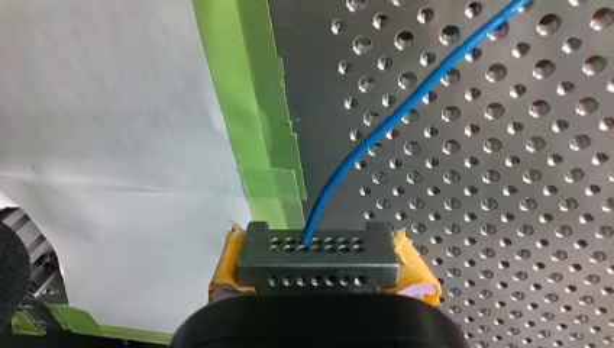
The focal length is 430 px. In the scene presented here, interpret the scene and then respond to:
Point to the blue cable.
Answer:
(377, 131)

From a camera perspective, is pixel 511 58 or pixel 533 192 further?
pixel 533 192

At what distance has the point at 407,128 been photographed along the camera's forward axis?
235 mm

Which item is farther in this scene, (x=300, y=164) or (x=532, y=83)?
(x=300, y=164)

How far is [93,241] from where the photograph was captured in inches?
15.95

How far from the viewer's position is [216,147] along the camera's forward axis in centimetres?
28.0

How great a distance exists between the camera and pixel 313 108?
0.24 meters

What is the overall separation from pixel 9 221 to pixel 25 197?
53 mm

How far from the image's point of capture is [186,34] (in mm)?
235

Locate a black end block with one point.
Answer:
(319,254)

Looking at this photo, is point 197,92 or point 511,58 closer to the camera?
point 511,58

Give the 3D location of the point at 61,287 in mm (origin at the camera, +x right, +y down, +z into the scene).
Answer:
(-280, 115, 496)

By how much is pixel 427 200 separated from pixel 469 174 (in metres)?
0.03

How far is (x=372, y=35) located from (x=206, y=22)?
3.39 inches

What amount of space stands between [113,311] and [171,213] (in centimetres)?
19.8

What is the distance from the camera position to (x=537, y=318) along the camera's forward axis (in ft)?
1.00

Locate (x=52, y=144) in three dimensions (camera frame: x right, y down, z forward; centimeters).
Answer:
(-19.6, -3.2, 33.5)

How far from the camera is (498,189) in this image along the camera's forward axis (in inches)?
9.65

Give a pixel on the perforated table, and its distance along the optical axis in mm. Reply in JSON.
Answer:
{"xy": [522, 218], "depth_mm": 254}

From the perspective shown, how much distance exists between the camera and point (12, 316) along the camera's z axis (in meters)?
0.41
